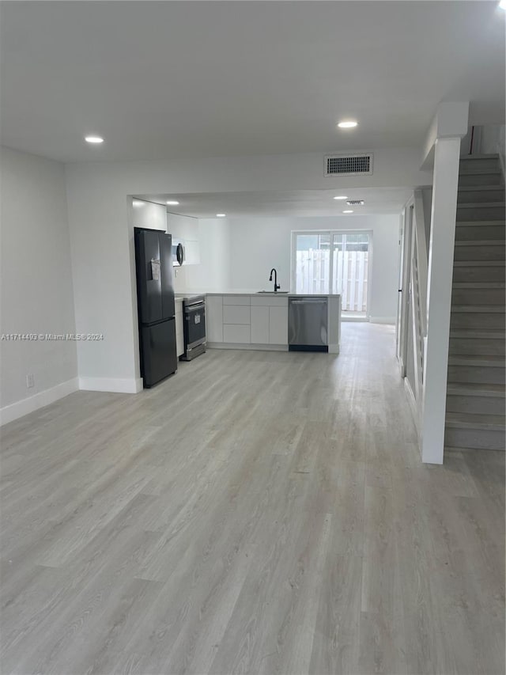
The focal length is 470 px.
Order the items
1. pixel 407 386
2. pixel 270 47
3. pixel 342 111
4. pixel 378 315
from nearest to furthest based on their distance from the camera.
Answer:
pixel 270 47 < pixel 342 111 < pixel 407 386 < pixel 378 315

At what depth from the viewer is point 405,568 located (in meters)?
2.27

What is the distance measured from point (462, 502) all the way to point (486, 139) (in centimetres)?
537

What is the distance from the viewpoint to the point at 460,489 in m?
3.02

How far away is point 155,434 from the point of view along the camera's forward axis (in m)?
3.99

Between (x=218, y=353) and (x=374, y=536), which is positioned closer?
(x=374, y=536)

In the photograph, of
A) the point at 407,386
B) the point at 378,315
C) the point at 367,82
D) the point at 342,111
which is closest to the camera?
the point at 367,82

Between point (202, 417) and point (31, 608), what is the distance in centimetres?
248

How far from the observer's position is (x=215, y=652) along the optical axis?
5.90 ft

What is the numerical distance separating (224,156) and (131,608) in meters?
3.89

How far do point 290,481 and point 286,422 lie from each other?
114 centimetres

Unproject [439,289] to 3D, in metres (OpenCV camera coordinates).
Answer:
(1.29, -0.33, 3.25)

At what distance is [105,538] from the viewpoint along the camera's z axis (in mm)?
2533

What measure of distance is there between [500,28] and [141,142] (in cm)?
281

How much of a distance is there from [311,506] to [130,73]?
8.66ft

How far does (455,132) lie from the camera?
302 cm

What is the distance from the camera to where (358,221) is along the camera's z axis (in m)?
10.2

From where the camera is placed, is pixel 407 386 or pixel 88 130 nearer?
pixel 88 130

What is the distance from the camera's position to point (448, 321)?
3.25 meters

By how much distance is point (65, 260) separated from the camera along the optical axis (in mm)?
5035

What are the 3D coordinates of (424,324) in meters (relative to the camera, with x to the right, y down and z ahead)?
(1.49, -0.11, 4.10)

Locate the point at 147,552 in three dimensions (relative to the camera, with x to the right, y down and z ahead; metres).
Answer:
(-0.54, 1.10, 2.41)

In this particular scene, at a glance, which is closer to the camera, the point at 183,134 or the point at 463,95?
the point at 463,95
